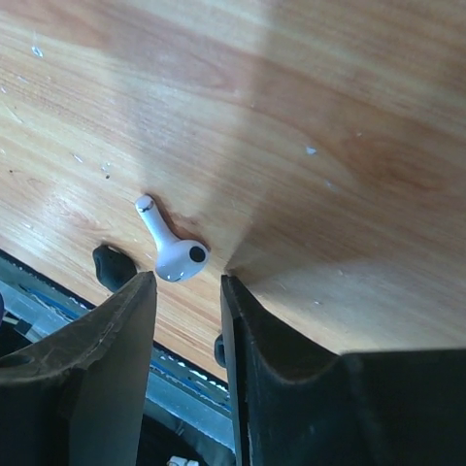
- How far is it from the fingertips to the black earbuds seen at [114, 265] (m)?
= 0.050
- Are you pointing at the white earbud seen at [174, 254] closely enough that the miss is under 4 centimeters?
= yes
